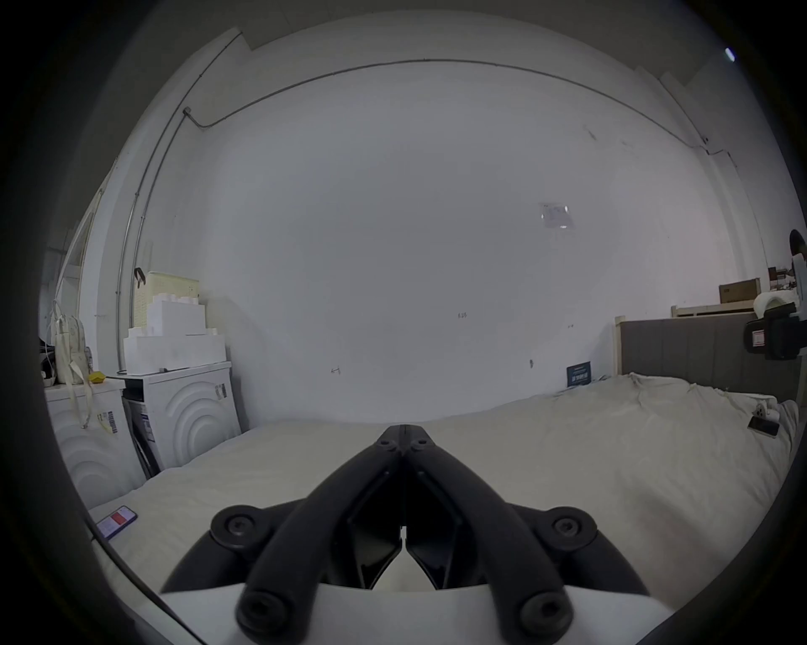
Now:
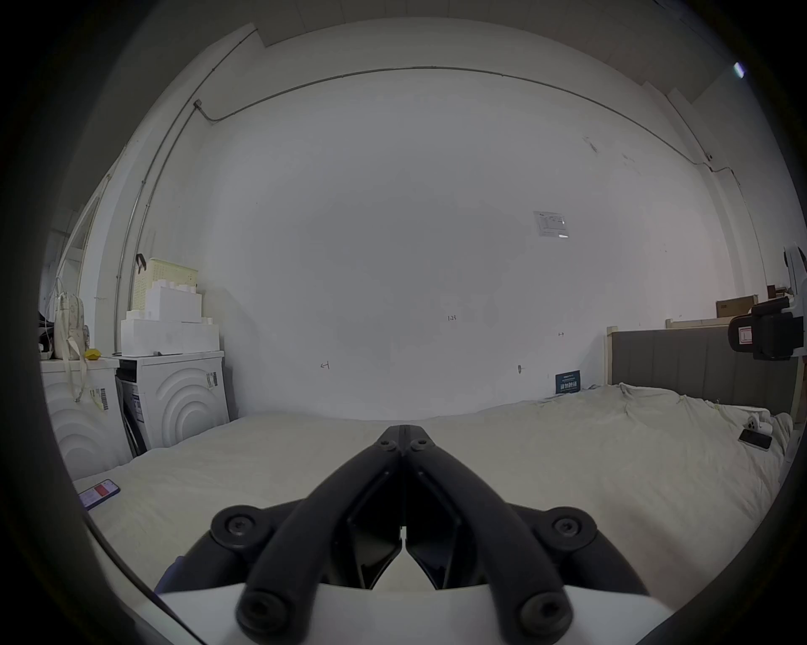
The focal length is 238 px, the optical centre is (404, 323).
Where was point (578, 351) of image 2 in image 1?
[588, 343]
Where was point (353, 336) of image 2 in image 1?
[362, 339]
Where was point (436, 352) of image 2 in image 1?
[447, 351]
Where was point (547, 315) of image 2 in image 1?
[556, 309]
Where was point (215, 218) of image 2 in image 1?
[212, 227]
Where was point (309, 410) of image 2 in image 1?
[321, 416]
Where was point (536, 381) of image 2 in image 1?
[548, 374]
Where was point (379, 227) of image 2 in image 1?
[382, 227]
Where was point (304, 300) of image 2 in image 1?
[309, 306]
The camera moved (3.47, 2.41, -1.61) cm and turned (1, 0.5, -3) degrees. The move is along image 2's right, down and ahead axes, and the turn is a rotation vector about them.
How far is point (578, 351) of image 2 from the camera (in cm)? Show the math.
In image 1: (588, 343)
Lens distortion: too large to triangulate
Depth ≈ 110.3 cm
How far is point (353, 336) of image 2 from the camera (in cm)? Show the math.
In image 1: (362, 339)
Lens distortion: small
Corrected for the turn = (362, 339) rotated by (-1, -0.5, 3) degrees = (359, 341)
Shift in x = 359 − 353 = 6 px, too small to triangulate
Depth ≈ 115.5 cm
